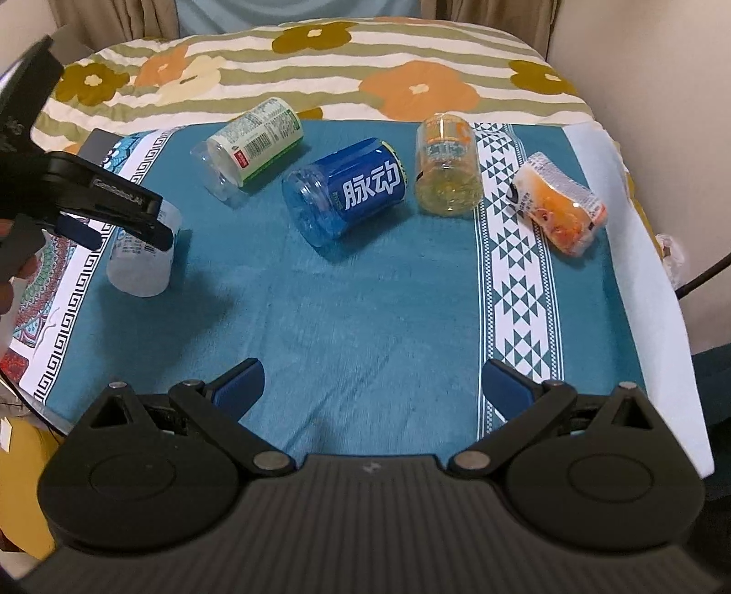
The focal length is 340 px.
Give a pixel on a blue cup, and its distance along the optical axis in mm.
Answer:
(343,192), 242 mm

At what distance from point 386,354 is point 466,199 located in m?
0.145

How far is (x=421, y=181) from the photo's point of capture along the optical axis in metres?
0.267

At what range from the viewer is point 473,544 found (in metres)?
0.036

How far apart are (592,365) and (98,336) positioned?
0.440 meters

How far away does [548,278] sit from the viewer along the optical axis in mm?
264

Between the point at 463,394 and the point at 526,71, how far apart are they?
95.8 centimetres

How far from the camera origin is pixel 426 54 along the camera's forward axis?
802 mm

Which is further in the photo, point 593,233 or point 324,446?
point 593,233

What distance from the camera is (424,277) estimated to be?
0.881 ft

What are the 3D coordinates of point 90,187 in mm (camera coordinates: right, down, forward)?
(-161, -54, 142)

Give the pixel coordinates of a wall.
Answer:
(640, 68)

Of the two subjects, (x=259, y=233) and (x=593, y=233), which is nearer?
(x=593, y=233)

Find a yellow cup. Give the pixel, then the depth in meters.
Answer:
(448,165), 0.256 meters

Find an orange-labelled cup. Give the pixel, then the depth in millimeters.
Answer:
(557, 205), 244 millimeters

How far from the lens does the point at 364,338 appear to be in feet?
0.807

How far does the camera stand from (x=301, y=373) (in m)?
0.234

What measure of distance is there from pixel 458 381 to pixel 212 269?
8.81 inches

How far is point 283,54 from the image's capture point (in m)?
0.828

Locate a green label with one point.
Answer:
(251, 146)

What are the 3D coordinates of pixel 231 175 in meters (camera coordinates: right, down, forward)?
(-0.136, -0.103, 0.304)
